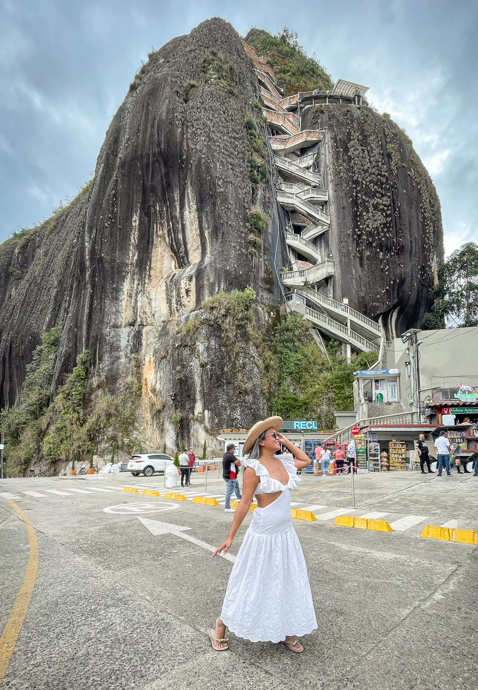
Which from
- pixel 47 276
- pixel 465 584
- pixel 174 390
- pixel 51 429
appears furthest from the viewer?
pixel 47 276

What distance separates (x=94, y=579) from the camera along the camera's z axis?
15.7 ft

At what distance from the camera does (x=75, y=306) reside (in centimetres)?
3888

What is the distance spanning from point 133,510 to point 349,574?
20.9ft

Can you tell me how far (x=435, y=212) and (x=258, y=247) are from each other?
2242 cm

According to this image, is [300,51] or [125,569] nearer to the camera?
[125,569]

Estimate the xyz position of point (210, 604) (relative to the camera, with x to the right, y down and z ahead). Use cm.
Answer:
(-26, 238, 395)

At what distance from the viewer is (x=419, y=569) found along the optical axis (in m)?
5.11

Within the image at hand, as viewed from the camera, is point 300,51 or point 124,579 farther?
point 300,51

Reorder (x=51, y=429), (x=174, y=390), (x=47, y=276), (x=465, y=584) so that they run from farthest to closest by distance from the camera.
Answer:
1. (x=47, y=276)
2. (x=51, y=429)
3. (x=174, y=390)
4. (x=465, y=584)

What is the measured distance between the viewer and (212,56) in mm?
38938

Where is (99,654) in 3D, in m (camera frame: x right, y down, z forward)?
(-1.00, 2.22, 3.09)

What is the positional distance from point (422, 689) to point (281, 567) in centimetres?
106

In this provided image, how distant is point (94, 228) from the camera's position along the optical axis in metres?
37.8

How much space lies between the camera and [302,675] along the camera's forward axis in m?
2.77

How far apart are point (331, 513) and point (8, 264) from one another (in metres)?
70.4

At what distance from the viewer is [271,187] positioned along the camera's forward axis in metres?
38.5

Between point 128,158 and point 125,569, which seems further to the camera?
point 128,158

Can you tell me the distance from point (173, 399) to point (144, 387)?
3.91 m

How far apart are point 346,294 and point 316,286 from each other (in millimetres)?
2833

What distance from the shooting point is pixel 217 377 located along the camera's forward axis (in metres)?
28.6

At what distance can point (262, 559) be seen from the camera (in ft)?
10.3

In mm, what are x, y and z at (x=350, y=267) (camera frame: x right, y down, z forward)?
(10315, -7101, 39688)
